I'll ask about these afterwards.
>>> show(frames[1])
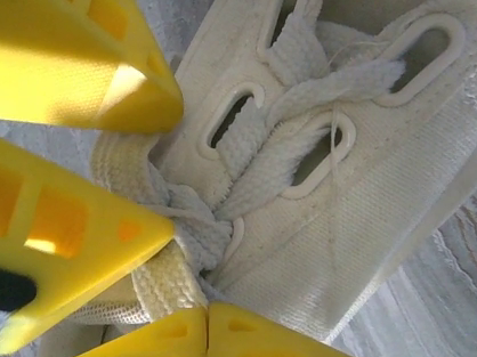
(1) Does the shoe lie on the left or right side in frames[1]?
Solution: right
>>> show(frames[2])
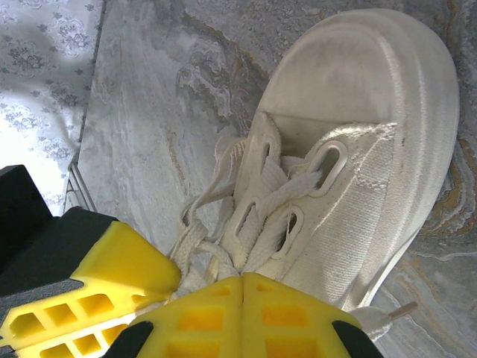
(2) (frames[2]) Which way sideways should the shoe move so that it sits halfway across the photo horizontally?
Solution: left
